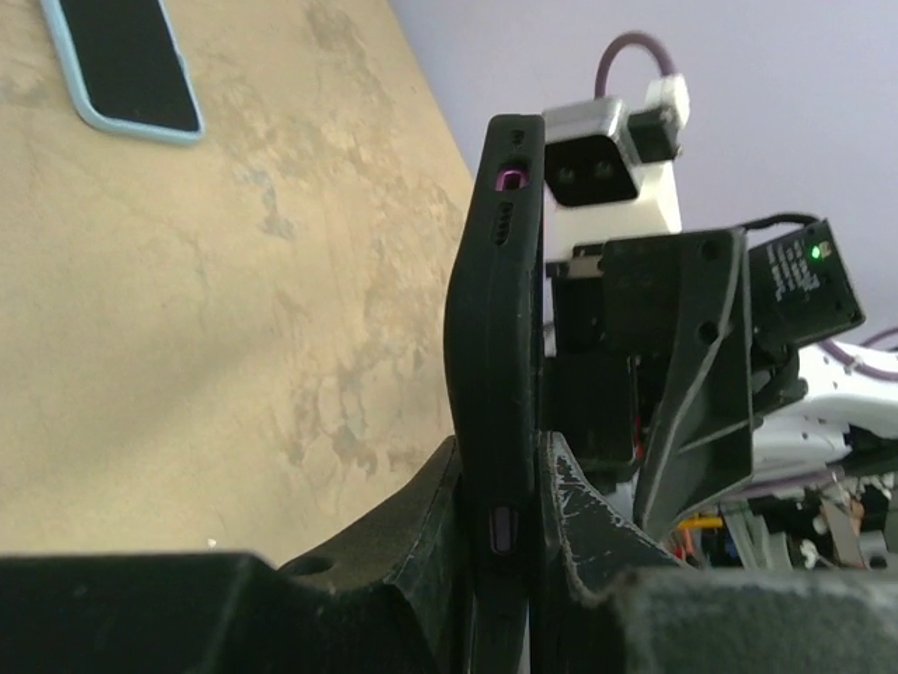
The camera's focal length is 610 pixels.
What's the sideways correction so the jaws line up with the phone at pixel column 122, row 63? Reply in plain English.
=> About 24.4 centimetres left, I think.
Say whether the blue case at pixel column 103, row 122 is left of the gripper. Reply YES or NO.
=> YES
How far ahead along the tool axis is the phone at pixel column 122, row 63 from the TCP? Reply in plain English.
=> 28.6 centimetres more.
